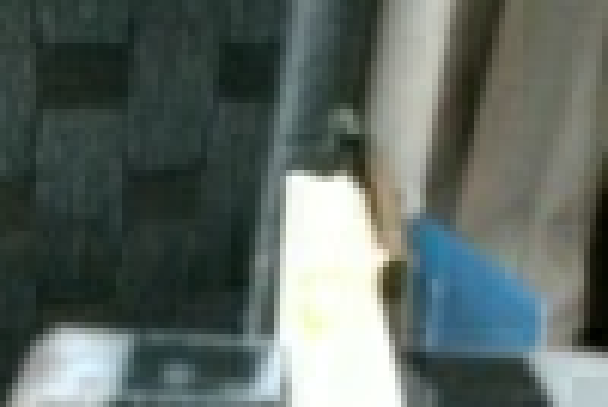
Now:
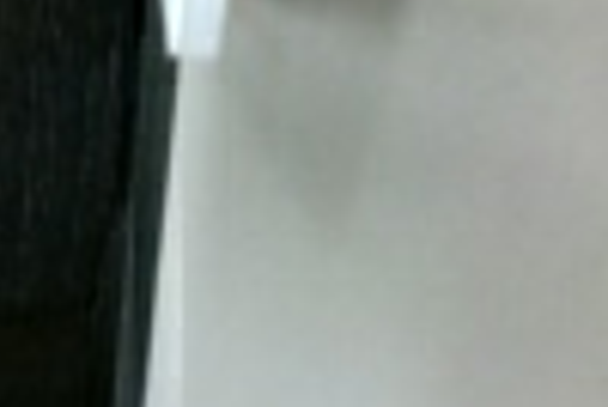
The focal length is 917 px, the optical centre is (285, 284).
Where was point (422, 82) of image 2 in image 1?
out of view
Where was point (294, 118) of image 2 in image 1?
out of view
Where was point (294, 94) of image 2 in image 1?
out of view
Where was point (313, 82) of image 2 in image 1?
out of view
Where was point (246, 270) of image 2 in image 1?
out of view
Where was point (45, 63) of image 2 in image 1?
out of view
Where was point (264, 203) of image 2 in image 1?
out of view
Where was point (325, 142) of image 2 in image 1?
out of view
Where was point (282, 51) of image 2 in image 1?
out of view
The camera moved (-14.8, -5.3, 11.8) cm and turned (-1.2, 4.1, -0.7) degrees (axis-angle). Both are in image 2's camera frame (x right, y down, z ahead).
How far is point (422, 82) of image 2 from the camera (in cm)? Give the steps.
In image 1: out of view, so can't triangulate
Estimated depth ~ 12.9 cm
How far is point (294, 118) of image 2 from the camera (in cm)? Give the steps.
In image 1: out of view, so can't triangulate
Estimated depth ~ 13.4 cm
